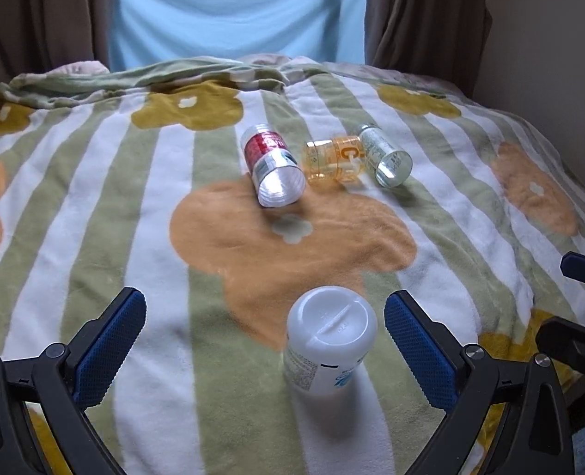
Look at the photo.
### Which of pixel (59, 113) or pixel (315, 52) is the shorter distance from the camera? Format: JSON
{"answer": "pixel (59, 113)"}

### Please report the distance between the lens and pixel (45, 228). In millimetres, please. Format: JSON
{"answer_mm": 280}

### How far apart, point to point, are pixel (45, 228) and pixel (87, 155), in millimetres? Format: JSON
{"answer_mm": 172}

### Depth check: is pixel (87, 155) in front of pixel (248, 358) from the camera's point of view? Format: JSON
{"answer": false}

